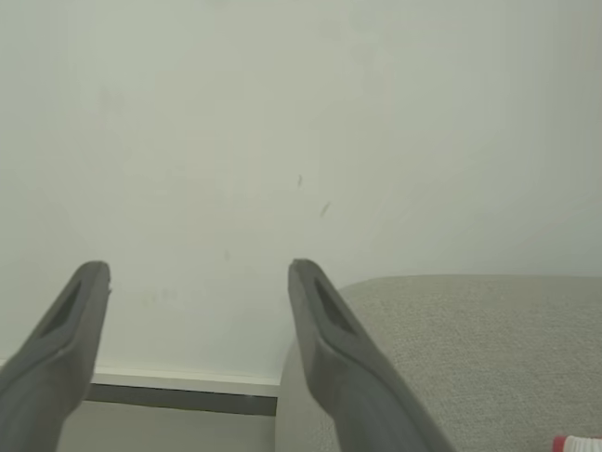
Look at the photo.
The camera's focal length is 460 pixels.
Q1. Depth reading at the spot at pixel (481, 183), in centimeters? Format: JSON
A1. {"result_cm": 58.1}

Q2. How far off is the spot at pixel (541, 44) from whoever took this picture, in centimeters? Format: JSON
A2. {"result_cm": 53.0}

Q3. Depth estimate for the spot at pixel (361, 183), please. Use centimeters. Format: JSON
A3. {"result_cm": 57.4}

Q4. please estimate depth for the spot at pixel (180, 378)
Use centimeters. Format: JSON
A4. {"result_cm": 66.5}

Q5. the depth at the spot at pixel (132, 242), in centimeters? Format: JSON
A5. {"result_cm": 58.9}

Q6. what is distance of the spot at pixel (6, 281) to the camera
Use centimeters. Format: JSON
A6. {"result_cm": 60.2}

Q7. What's the 3D distance the spot at pixel (361, 183) to the spot at pixel (132, 242), in centimeters? Format: JSON
A7. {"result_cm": 30.8}

Q8. How far is the spot at pixel (481, 183) from the spot at pixel (180, 378), in centimeters? Format: JSON
A8. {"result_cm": 49.1}

